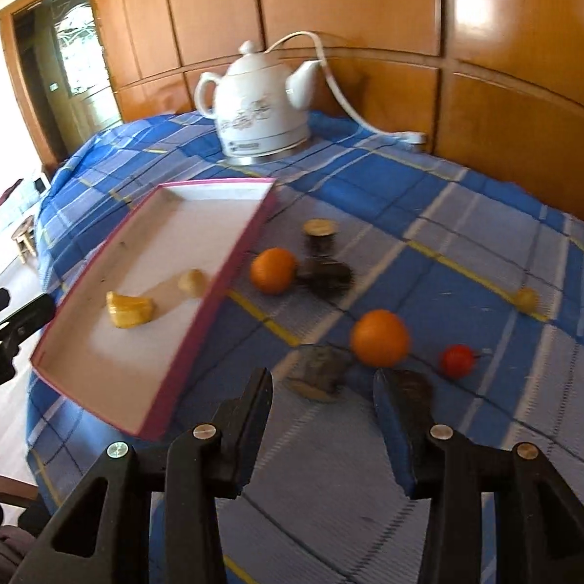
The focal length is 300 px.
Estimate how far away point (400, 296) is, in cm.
25.8
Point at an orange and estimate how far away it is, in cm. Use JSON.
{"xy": [378, 337], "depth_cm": 19.6}
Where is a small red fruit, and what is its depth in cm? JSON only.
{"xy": [457, 362], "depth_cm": 19.5}
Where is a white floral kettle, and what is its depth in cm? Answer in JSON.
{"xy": [259, 110], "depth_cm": 36.5}
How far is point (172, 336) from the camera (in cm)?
23.6
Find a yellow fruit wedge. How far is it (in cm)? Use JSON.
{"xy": [126, 311], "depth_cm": 22.7}
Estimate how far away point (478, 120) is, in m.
0.355
